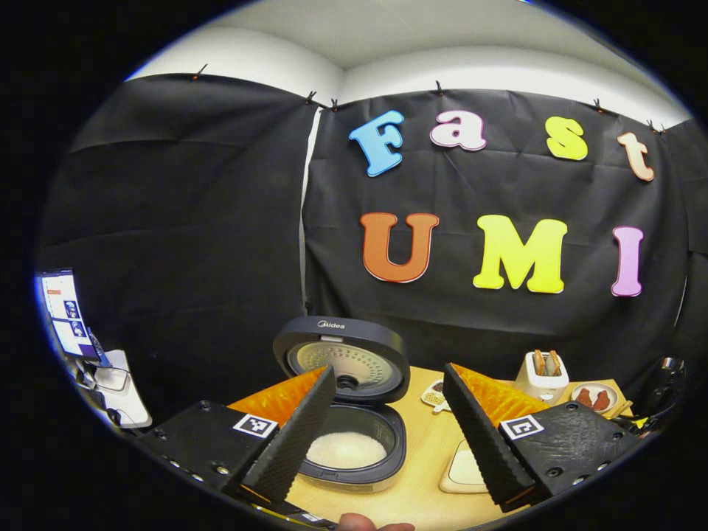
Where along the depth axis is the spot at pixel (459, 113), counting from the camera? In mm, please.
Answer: 682 mm.
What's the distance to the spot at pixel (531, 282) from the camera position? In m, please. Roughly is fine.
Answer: 0.62 m.
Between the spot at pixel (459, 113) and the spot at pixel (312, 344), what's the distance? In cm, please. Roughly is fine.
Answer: 101 cm.
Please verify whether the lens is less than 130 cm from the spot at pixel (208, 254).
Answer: Yes.
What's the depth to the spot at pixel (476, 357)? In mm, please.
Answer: 713 mm.
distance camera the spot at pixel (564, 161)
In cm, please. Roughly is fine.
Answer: 50 cm.
